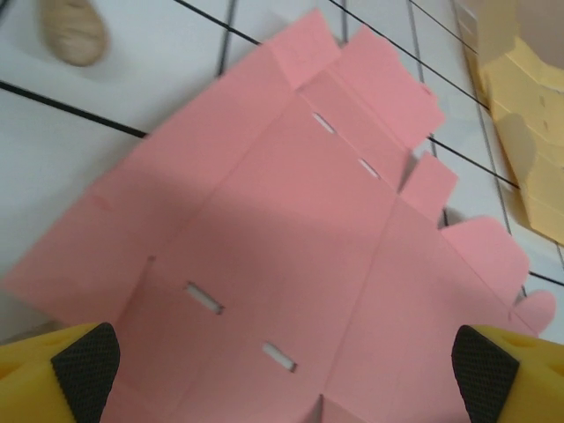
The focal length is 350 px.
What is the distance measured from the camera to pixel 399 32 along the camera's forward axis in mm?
354

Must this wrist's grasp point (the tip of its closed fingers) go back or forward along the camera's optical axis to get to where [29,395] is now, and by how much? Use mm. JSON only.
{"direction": "back", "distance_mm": 31}

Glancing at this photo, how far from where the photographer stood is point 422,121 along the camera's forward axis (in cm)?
26.9

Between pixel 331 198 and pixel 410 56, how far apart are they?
0.221m

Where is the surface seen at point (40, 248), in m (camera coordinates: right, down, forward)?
(-0.085, 0.012, 0.123)

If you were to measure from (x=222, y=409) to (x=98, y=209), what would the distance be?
94mm

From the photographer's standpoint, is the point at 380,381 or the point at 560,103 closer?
the point at 380,381

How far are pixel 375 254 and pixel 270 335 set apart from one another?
0.093 metres

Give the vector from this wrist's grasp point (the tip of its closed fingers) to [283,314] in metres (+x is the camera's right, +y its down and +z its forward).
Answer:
(0.000, 0.015, 0.076)

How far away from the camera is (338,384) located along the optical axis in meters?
0.172

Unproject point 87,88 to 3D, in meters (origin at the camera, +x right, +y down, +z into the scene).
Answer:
(-0.088, -0.057, 0.158)

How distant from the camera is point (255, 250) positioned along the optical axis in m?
0.175

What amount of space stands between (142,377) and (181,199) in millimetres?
75

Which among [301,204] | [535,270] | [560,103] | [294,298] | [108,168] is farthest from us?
[560,103]

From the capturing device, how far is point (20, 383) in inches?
2.42

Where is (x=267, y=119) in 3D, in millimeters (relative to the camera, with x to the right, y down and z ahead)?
(-8, -57, 211)

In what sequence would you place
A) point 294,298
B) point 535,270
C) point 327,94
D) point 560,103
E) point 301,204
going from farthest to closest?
point 560,103 > point 535,270 > point 327,94 > point 301,204 > point 294,298

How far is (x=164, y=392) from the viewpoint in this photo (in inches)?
5.16

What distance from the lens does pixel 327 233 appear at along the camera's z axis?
0.205m

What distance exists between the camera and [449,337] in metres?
0.230

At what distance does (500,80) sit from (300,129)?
374 millimetres

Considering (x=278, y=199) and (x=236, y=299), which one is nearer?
(x=236, y=299)

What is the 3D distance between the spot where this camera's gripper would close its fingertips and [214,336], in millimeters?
65

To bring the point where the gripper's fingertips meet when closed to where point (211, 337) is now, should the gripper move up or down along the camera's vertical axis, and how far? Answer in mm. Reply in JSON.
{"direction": "down", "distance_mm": 18}

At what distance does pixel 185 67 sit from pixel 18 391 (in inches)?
6.83

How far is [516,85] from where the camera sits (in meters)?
0.473
